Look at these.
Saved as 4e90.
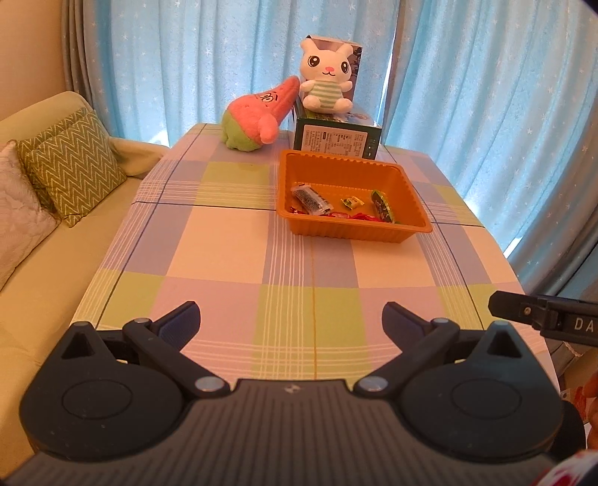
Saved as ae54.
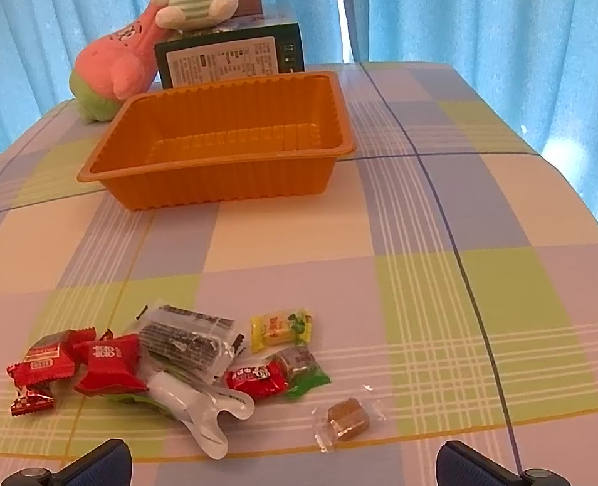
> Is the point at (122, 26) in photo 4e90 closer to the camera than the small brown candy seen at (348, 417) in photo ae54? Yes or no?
no
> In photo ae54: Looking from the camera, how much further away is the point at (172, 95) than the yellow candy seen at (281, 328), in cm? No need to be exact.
26
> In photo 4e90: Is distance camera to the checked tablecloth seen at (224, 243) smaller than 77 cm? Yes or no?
yes
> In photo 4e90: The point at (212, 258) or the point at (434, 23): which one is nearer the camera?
point at (212, 258)
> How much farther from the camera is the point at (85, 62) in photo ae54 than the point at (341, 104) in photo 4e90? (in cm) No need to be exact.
10
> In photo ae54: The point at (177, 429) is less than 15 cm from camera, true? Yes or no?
no
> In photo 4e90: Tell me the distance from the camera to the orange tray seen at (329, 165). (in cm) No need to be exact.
57
